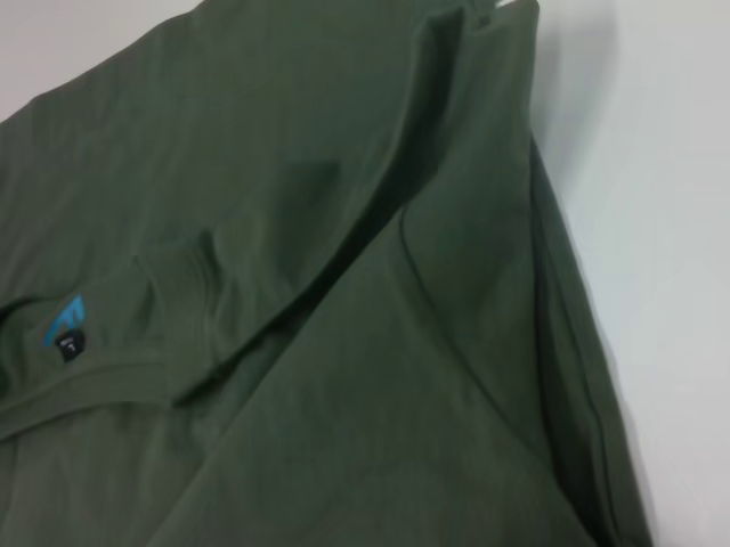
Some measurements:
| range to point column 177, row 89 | 42.7 cm |
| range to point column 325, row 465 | 24.6 cm |
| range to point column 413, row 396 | 24.5 cm |
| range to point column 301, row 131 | 35.0 cm |
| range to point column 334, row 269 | 29.4 cm |
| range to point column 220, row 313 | 31.1 cm |
